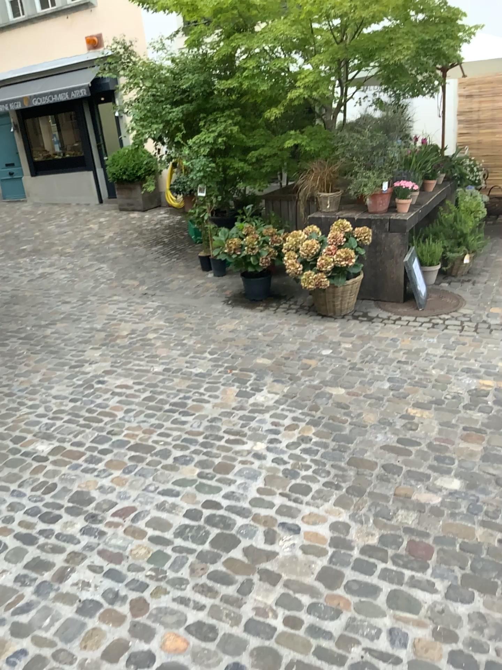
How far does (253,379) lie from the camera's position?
142 inches

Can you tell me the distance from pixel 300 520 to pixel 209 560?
41 cm

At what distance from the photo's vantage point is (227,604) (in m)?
1.91

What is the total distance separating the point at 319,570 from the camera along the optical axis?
203 cm

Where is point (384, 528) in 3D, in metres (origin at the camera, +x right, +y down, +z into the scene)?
(0.53, 0.80, 2.22)

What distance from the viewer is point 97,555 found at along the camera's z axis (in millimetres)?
2193

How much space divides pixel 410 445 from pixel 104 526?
1490mm

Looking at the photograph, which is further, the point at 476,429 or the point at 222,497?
the point at 476,429

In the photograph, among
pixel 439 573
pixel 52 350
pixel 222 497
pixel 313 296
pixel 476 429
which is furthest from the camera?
pixel 313 296

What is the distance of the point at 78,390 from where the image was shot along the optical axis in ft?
12.0

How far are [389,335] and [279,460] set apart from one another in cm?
187

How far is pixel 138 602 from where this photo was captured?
1.96m

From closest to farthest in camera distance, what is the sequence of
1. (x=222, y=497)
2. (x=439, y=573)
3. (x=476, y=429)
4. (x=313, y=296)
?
(x=439, y=573)
(x=222, y=497)
(x=476, y=429)
(x=313, y=296)

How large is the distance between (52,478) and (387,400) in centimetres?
185

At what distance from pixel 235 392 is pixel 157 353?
98 centimetres

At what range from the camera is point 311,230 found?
4727 millimetres

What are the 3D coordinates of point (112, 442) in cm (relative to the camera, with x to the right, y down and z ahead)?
(-73, 61, 298)

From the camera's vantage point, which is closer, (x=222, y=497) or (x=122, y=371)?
(x=222, y=497)

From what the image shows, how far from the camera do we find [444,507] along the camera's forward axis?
231cm

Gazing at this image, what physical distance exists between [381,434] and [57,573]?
1.65 m

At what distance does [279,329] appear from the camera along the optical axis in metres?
4.53

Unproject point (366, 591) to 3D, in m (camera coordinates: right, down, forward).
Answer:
(0.40, 0.91, 1.93)

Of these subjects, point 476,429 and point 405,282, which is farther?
point 405,282
